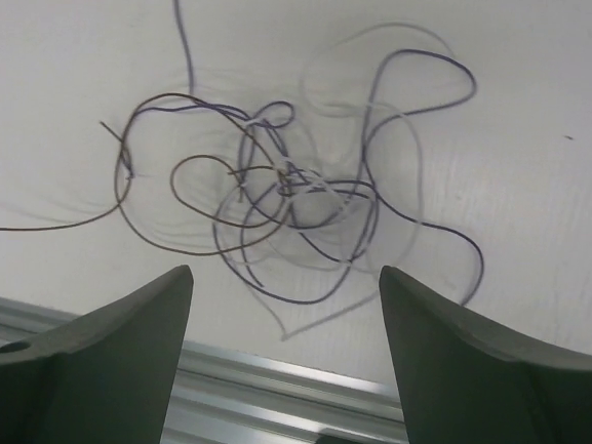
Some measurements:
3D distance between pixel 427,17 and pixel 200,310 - 248 mm.
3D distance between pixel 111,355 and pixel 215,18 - 250 mm.
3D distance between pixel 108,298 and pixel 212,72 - 189 mm.
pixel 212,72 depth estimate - 275 mm.
